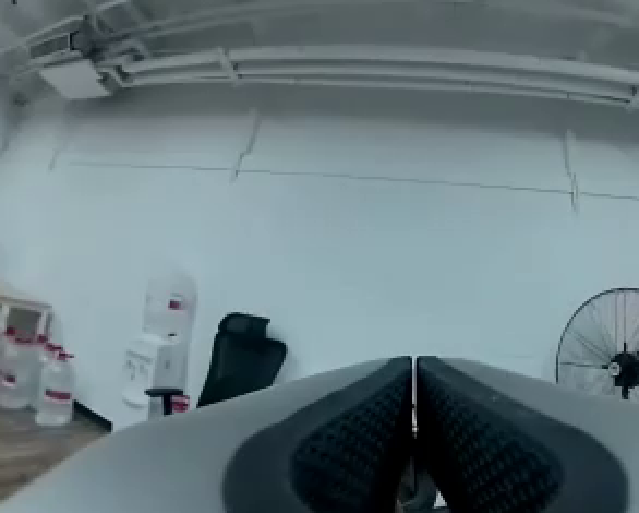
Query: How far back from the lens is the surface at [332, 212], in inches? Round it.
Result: Approximately 96 in.
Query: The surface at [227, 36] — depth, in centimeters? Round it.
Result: Approximately 307 cm.
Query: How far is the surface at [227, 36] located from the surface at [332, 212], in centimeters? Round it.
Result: Approximately 233 cm.
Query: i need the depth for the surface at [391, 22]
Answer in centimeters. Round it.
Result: Approximately 243 cm.
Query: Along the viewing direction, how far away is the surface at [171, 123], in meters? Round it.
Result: Approximately 3.20 m.
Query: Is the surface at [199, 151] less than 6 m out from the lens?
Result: Yes.
